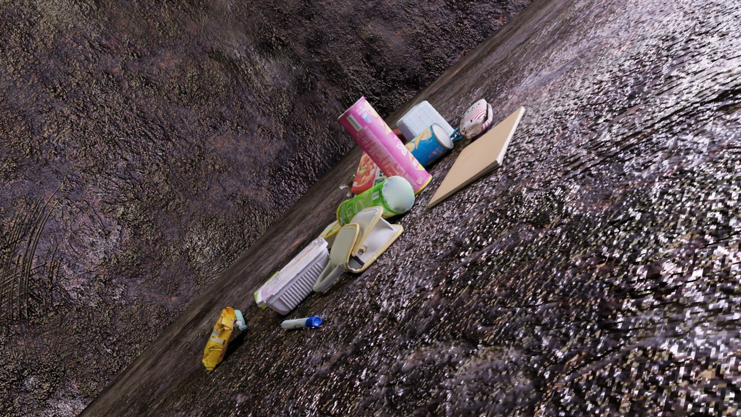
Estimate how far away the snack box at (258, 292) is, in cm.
128.2
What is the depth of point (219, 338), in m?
1.108
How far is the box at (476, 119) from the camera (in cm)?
109.0
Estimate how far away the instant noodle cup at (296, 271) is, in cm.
104.0
